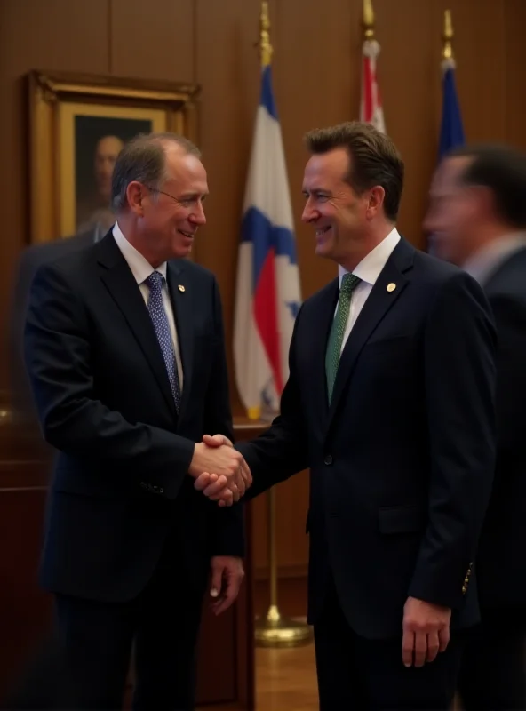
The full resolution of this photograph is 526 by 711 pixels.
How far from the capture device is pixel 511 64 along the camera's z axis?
7023 millimetres

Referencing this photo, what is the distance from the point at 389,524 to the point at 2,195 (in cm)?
404

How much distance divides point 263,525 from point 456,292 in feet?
14.2

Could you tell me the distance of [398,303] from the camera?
229cm

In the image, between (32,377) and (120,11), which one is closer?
(32,377)

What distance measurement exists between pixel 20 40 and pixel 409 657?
4583 millimetres

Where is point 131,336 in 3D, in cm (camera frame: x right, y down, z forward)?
(-32, -5, 250)

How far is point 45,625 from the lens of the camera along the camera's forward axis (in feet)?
11.5

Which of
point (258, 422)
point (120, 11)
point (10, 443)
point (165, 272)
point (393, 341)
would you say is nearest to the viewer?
point (393, 341)

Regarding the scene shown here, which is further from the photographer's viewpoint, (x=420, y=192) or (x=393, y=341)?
(x=420, y=192)

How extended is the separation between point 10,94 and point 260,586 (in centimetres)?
323

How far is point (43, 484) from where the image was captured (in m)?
3.70

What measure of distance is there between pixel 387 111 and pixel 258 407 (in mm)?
2168

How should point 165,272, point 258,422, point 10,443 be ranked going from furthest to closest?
point 258,422, point 10,443, point 165,272

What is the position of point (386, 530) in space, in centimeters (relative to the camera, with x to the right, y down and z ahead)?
(27, 38, 222)

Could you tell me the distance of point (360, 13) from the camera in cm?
652

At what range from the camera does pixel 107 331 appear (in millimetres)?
2482

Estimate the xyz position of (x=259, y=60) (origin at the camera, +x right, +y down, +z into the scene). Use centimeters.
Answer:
(-2, -180, 622)

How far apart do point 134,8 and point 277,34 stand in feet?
3.05

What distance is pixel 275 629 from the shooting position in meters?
5.51

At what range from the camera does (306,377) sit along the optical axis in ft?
8.11

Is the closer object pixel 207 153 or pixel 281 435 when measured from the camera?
pixel 281 435

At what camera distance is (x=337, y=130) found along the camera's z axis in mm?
2488
